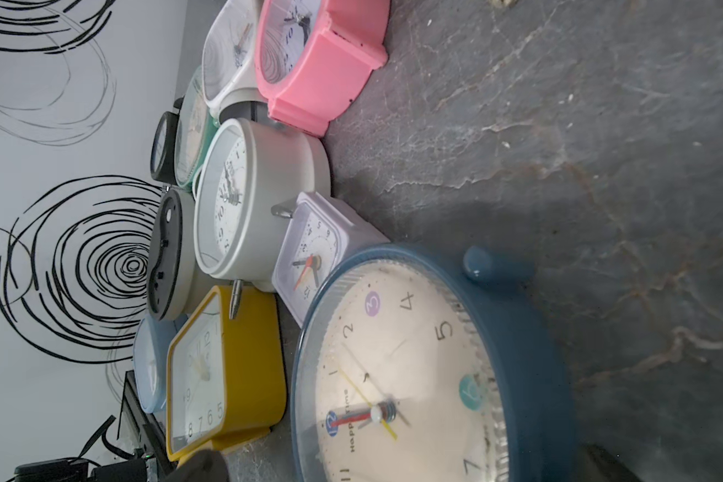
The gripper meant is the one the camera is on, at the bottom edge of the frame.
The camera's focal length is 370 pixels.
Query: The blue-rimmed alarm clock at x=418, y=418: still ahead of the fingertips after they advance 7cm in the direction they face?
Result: No
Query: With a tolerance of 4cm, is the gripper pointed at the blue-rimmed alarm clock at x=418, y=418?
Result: Yes
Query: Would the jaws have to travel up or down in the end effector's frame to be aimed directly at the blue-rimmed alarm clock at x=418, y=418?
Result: Down
